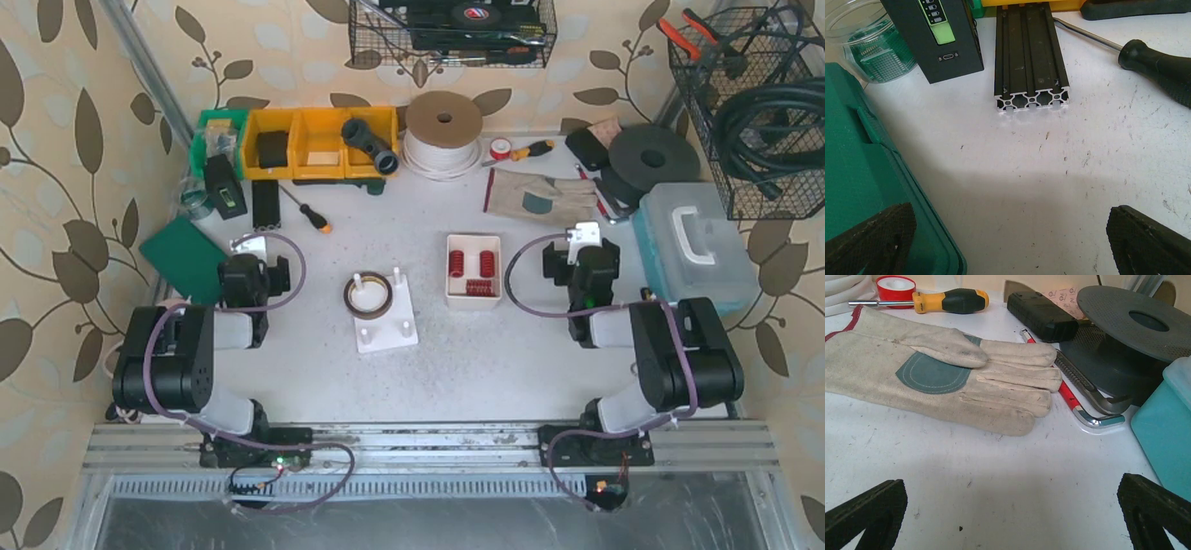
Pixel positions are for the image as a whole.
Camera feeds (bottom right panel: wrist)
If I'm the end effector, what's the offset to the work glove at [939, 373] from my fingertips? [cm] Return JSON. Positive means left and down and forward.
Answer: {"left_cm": 7.2, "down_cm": -0.6, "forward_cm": 14.7}
